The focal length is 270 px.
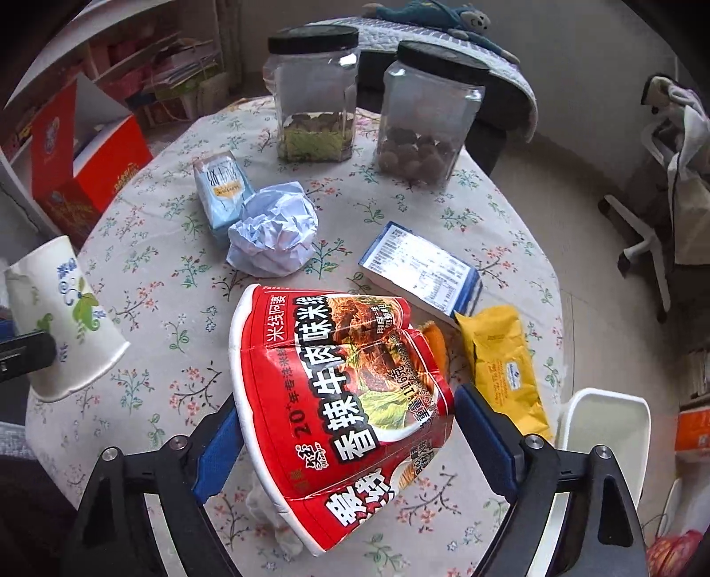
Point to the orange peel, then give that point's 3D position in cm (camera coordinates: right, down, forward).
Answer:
(437,342), at (6.0, 2.2, 19.5)

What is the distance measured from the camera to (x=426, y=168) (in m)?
0.267

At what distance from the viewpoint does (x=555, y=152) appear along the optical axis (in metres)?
0.815

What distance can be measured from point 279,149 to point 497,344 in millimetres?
320

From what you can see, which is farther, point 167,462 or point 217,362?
point 217,362

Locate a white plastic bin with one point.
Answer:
[604, 422]

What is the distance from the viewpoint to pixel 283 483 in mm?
77

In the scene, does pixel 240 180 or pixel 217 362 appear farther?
pixel 240 180

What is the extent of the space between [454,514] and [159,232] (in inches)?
15.67

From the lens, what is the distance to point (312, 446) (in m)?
0.085

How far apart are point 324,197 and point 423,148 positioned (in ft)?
0.396

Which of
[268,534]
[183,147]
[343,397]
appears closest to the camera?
[343,397]

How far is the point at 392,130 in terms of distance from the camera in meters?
0.244

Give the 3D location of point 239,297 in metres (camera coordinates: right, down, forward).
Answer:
(-0.101, -0.013, 0.222)

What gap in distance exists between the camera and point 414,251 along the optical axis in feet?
0.741

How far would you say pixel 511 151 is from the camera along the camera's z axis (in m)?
0.815

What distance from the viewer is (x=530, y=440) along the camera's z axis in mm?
68

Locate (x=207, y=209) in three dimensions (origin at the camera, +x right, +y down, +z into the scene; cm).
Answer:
(-13.9, -9.6, 21.5)

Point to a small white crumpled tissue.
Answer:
(266, 502)

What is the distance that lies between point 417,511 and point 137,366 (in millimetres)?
265
